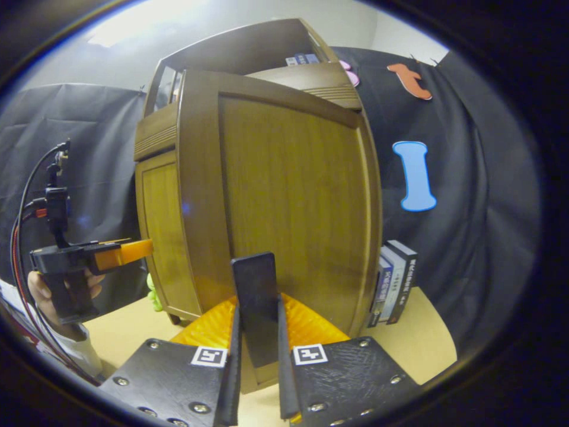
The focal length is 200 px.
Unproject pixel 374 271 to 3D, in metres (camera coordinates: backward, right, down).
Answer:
(-0.297, 0.163, 0.113)

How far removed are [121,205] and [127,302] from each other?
60.7 cm

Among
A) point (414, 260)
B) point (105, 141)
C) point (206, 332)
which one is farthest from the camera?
point (105, 141)

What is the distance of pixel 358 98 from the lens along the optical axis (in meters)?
0.275

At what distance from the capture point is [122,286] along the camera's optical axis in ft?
2.148

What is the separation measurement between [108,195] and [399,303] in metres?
1.287

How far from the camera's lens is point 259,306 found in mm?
123

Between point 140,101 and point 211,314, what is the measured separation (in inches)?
49.45

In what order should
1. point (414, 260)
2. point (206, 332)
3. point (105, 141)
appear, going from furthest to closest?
point (105, 141) → point (414, 260) → point (206, 332)

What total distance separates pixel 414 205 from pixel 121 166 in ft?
4.519

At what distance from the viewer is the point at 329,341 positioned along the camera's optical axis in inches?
2.98

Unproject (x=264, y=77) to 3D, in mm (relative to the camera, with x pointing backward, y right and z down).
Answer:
(-297, -29, -316)

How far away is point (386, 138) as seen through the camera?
0.638 meters

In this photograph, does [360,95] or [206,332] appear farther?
[360,95]

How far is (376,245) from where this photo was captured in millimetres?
292

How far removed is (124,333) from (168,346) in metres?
0.593

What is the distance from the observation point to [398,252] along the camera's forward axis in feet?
1.426

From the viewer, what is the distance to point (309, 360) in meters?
0.057

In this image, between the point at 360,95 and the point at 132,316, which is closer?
the point at 132,316

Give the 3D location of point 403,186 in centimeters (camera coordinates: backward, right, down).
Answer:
(-63.8, 46.9, -12.0)

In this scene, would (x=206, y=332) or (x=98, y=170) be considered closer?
(x=206, y=332)

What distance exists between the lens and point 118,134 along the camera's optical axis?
25.16 inches

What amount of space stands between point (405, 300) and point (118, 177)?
1314 mm
